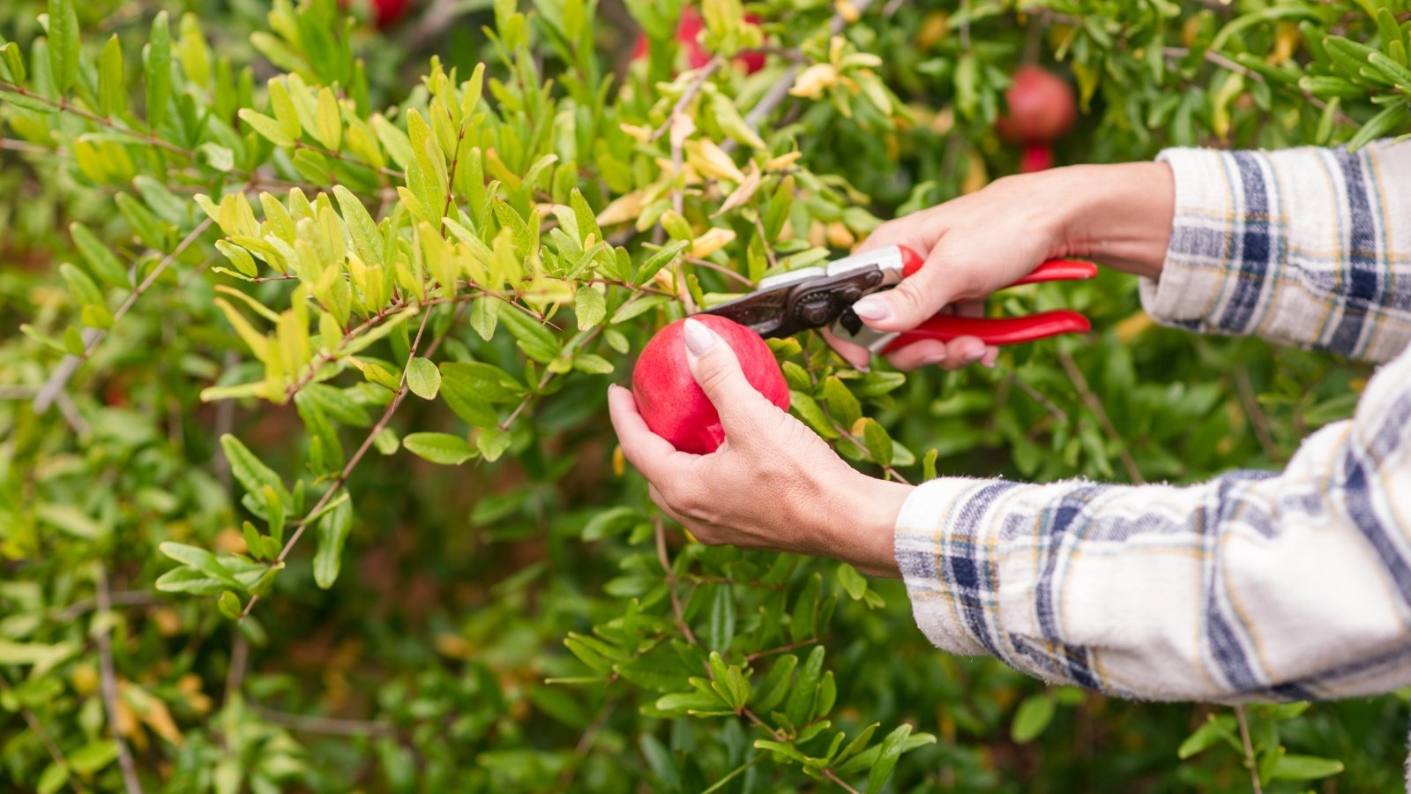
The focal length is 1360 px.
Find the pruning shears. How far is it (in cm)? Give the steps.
Pixel: (882, 274)
Opposite edges: (710, 308), (1091, 325)
Apparent span = sqrt((1091 - 710)^2 + (325 - 308)^2) = 381 px
True span ≈ 19.9 cm
Depth = focal length * true span / apparent span = 1360 * 19.9 / 381 = 71.0 cm
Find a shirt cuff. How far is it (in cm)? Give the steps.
Pixel: (1196, 243)
Opposite edges: (1185, 328), (1206, 150)
Apparent span = sqrt((1206 - 1185)^2 + (328 - 150)^2) = 179 px
True span ≈ 10.1 cm
Depth = focal length * true span / apparent span = 1360 * 10.1 / 179 = 76.7 cm
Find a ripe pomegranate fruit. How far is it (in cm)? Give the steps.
Pixel: (682, 389)
Opposite edges: (637, 408), (772, 352)
Apparent span = sqrt((772 - 637)^2 + (408 - 352)^2) = 146 px
True span ≈ 7.3 cm
Depth = focal length * true span / apparent span = 1360 * 7.3 / 146 = 68.0 cm
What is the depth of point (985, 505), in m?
0.608
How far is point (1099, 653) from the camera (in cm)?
57.4
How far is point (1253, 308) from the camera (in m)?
0.770
